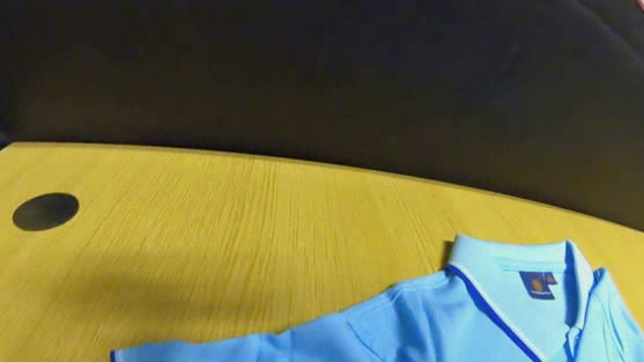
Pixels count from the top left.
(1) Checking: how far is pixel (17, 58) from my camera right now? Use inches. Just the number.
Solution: 8.5
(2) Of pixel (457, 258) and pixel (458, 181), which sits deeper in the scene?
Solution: pixel (458, 181)
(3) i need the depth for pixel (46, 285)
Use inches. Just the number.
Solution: 5.9
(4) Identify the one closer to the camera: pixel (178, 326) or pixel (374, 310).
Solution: pixel (178, 326)
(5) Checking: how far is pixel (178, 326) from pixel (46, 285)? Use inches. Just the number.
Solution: 3.1
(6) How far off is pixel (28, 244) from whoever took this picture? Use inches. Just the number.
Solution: 6.7
